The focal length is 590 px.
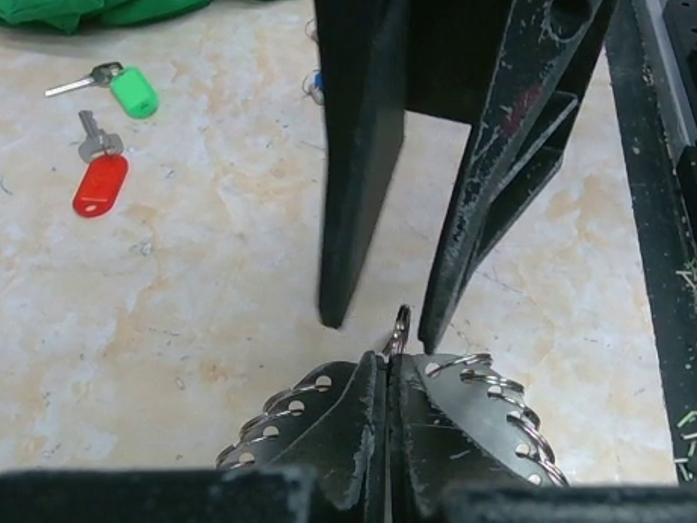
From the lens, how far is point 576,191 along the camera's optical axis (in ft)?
1.133

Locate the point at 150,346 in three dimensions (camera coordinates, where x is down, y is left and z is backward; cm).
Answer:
(4.0, 9.3, -28.1)

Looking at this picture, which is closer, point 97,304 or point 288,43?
point 97,304

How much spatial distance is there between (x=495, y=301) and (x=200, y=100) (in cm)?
23.9

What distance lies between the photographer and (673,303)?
312 mm

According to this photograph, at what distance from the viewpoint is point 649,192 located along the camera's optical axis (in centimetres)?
36.7

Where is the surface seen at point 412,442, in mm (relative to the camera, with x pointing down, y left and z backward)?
(28, -10, -88)

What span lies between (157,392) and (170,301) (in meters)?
0.050

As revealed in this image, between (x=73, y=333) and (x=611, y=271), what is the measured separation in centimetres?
27.3

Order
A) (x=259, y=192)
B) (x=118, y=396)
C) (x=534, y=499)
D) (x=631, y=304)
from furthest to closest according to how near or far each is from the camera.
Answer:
(x=259, y=192)
(x=631, y=304)
(x=118, y=396)
(x=534, y=499)

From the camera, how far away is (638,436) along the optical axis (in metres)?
0.247

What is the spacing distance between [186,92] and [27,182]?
0.116m

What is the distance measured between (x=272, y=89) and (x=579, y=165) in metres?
0.208

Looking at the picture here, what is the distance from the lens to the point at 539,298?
29.6 centimetres

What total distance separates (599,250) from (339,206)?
0.227 m

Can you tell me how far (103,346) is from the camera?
282mm

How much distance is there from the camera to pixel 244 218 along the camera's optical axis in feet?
1.094

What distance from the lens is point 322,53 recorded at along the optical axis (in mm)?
132

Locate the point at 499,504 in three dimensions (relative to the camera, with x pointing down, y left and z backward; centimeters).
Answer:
(1.4, -0.8, -3.2)

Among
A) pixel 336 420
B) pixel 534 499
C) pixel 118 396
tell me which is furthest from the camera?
pixel 118 396

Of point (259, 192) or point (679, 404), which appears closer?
point (679, 404)

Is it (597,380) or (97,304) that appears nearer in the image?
(597,380)

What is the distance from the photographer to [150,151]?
0.370 m
